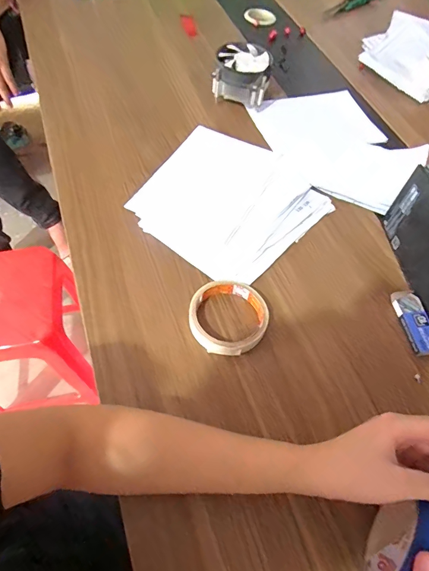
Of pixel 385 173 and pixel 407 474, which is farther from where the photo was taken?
pixel 385 173

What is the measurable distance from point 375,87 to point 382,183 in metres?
0.284

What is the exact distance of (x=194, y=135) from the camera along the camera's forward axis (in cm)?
58.8

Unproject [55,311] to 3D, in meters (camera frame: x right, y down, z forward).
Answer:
(-0.350, 0.059, 0.785)

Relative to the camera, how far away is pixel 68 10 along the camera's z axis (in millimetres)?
756

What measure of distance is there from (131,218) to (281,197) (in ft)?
0.704

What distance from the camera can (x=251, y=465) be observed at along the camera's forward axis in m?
0.284

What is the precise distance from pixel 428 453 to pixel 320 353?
5.90 inches

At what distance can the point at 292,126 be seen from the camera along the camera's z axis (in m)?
0.634

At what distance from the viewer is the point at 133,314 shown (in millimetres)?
415

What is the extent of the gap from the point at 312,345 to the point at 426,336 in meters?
0.133

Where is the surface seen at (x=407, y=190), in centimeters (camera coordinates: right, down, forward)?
(24.6, -12.0, 46.0)

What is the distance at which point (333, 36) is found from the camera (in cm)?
85.3

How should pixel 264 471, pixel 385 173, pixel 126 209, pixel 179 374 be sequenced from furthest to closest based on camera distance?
pixel 385 173
pixel 126 209
pixel 179 374
pixel 264 471

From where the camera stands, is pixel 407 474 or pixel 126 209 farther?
pixel 126 209

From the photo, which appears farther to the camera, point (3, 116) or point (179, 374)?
point (3, 116)

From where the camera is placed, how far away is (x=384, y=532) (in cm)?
30.0

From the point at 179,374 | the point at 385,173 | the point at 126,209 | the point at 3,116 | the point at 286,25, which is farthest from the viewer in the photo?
the point at 3,116

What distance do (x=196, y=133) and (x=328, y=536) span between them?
22.25 inches

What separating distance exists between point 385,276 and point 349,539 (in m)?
0.306

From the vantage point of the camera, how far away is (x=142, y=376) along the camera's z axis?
0.365m

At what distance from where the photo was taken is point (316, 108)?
66.2cm

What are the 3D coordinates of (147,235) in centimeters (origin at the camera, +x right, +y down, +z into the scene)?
(-9.0, -6.5, 48.5)
